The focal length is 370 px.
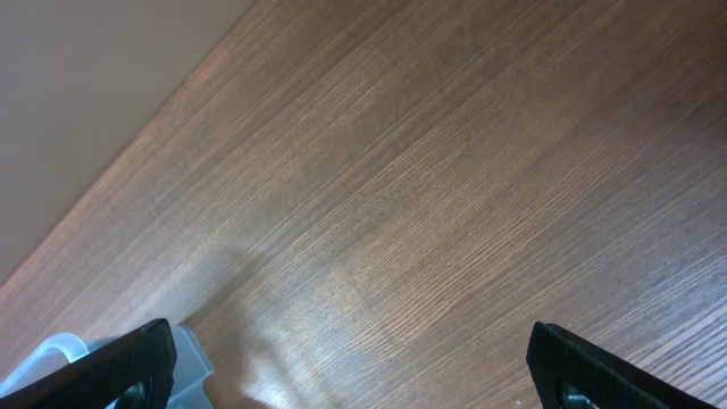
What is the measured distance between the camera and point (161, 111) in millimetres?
444

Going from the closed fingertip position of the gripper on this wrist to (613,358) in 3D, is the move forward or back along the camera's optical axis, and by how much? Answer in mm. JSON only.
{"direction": "back", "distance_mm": 23}

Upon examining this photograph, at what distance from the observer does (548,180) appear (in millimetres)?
322

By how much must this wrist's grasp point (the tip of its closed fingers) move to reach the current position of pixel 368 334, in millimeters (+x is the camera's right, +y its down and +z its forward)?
(8, 91, 258)

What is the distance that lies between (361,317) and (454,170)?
6.53 inches

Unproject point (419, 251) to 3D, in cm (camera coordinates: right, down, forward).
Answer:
(5.6, 4.6, 34.7)

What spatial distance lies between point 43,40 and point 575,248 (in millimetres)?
483

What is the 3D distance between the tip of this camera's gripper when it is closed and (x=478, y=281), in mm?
261

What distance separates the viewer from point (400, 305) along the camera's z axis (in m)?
0.347

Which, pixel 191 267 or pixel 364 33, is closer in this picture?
pixel 364 33

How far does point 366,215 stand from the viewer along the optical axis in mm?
364

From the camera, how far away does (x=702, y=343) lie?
28.2 cm

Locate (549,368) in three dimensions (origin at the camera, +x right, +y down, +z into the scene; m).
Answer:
(0.045, 0.039, 0.087)

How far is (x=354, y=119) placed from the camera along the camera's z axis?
1.234ft

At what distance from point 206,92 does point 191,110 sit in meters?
0.028

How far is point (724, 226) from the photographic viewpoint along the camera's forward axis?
285 mm

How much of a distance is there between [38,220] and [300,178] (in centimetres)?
34.7

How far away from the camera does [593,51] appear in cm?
32.1

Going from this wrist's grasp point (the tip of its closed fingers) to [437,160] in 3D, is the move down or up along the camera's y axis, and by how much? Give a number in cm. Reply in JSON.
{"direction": "up", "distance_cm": 7.5}

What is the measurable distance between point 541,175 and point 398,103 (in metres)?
0.149

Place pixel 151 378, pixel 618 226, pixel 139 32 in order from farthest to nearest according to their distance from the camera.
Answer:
pixel 139 32, pixel 618 226, pixel 151 378

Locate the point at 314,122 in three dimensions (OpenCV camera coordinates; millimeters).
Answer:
(-49, -85, 388)

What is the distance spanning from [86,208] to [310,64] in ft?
1.114

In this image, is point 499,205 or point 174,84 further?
point 174,84

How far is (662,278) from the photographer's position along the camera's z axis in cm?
29.3

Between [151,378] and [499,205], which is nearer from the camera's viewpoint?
[151,378]

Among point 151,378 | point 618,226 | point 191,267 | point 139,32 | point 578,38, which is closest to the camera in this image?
point 151,378
